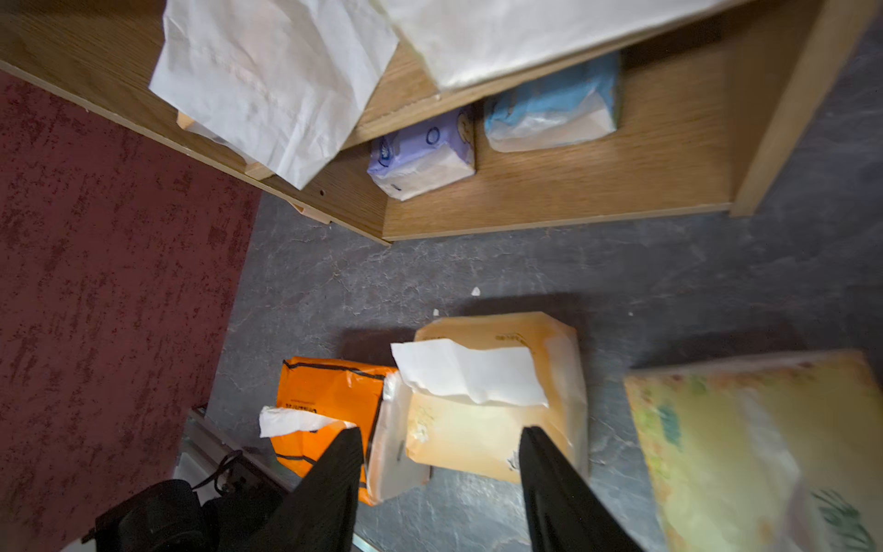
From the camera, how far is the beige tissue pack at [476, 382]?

Roughly 202 mm from the viewpoint.

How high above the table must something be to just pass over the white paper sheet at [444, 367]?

It reaches 81 mm.

